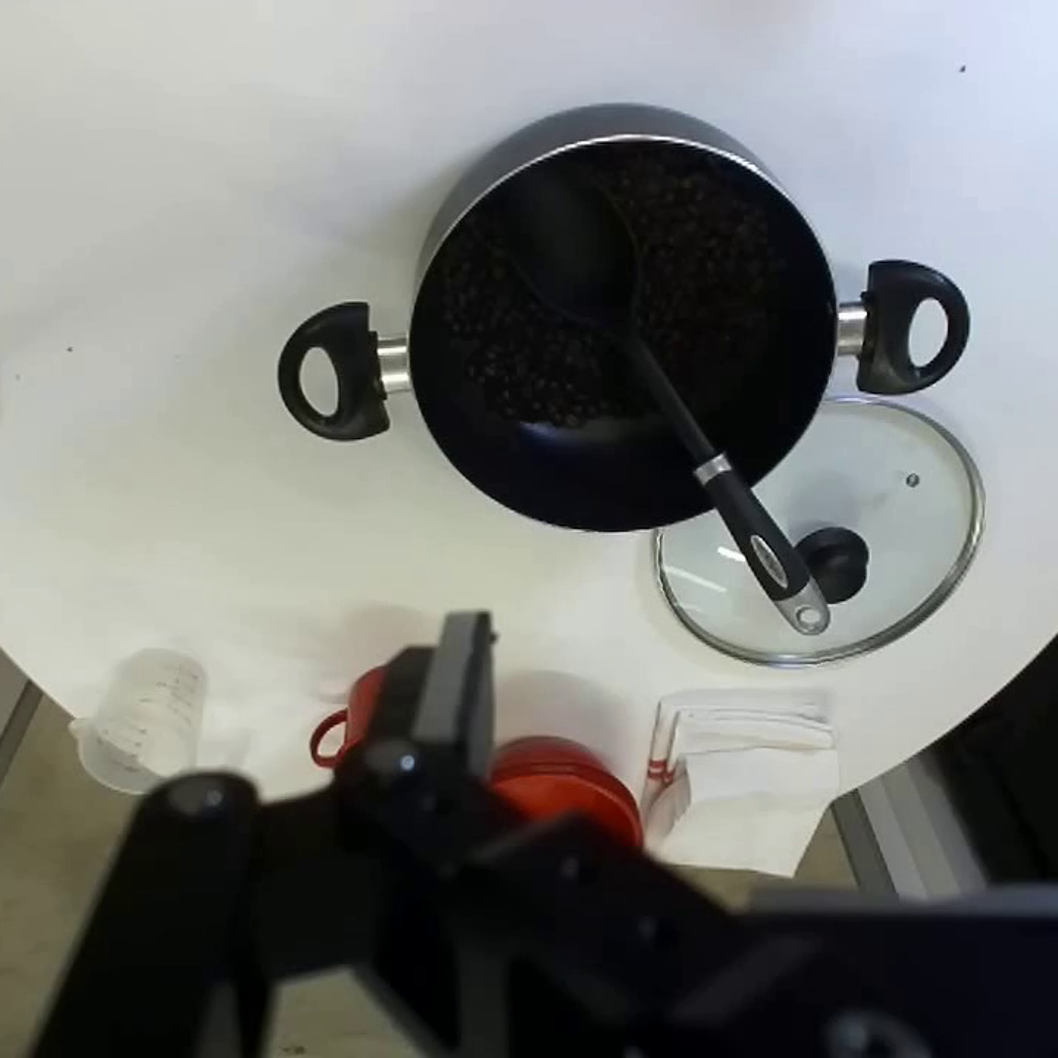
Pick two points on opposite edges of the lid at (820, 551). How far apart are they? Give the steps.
Real size: about 24.1 cm
Edge pixels: (706, 641), (958, 444)
Apparent size = sqrt((958 - 706)^2 + (641 - 444)^2) = 320 px
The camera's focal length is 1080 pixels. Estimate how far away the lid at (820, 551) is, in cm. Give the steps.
Distance = focal length * real size / apparent size = 1080 * 24.1 / 320 = 81.3 cm
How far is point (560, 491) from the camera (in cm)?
71.2
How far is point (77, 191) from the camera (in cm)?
63.6
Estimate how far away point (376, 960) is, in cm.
11.6
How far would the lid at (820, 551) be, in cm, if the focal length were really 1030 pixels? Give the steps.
Distance = focal length * real size / apparent size = 1030 * 24.1 / 320 = 77.6 cm
